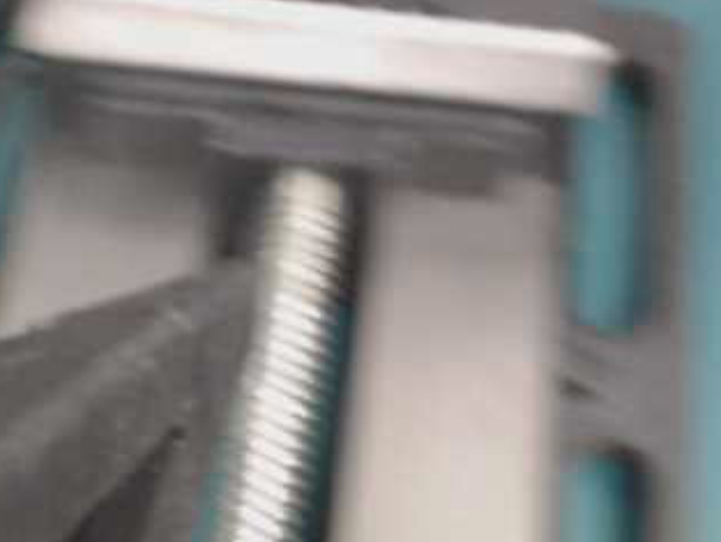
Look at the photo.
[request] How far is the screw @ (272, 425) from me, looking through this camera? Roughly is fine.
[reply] Maybe 25 cm.
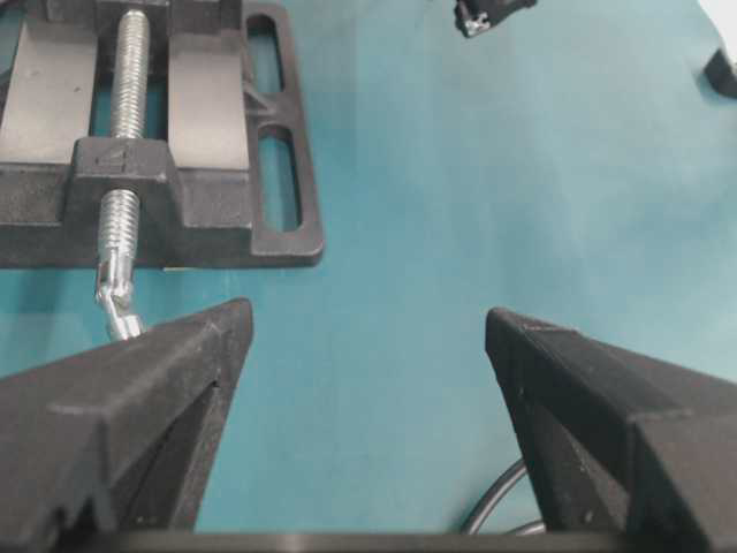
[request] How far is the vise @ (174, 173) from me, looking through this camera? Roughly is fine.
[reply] Maybe 29 cm.
